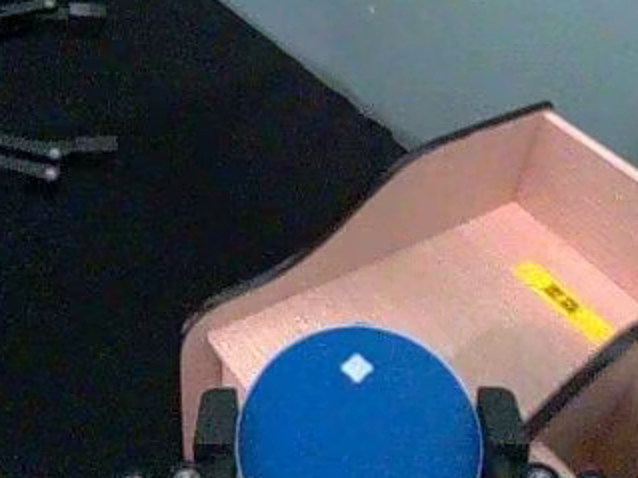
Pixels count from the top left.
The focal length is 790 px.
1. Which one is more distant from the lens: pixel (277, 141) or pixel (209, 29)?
pixel (209, 29)
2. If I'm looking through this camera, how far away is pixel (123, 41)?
628 mm
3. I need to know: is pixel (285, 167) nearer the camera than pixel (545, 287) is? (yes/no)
no
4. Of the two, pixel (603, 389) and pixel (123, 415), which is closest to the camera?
pixel (603, 389)
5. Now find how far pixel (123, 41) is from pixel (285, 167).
204 mm
